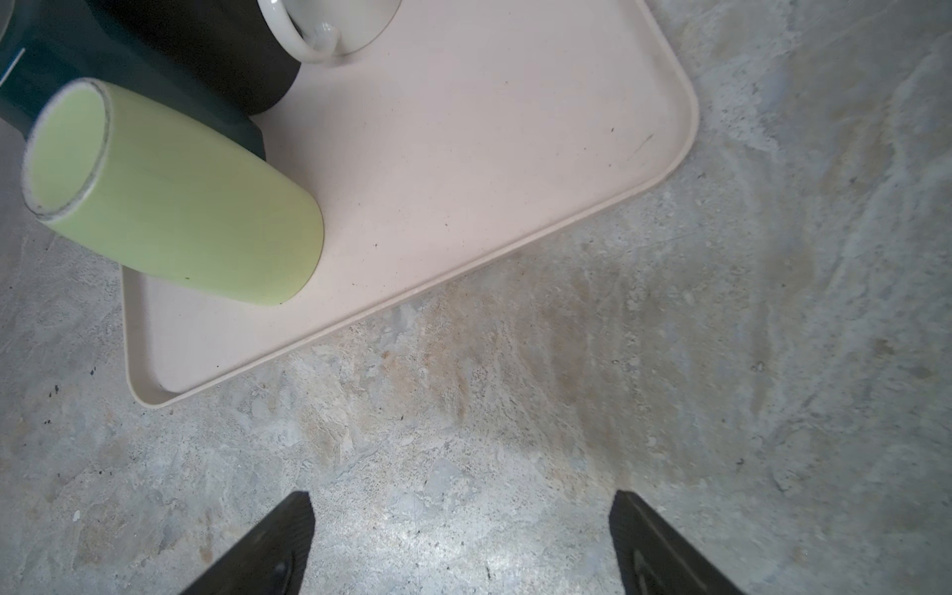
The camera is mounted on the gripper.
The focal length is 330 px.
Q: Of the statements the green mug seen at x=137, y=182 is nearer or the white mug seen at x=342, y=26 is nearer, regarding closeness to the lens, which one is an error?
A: the white mug is nearer
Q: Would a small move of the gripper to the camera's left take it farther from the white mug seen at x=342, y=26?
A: no
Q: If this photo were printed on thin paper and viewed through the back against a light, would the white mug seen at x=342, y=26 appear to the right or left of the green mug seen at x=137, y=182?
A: left
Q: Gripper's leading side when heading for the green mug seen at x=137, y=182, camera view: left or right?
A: left
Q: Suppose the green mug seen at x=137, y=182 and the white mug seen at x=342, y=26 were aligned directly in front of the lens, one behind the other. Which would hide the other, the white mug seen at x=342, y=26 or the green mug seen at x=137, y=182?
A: the green mug
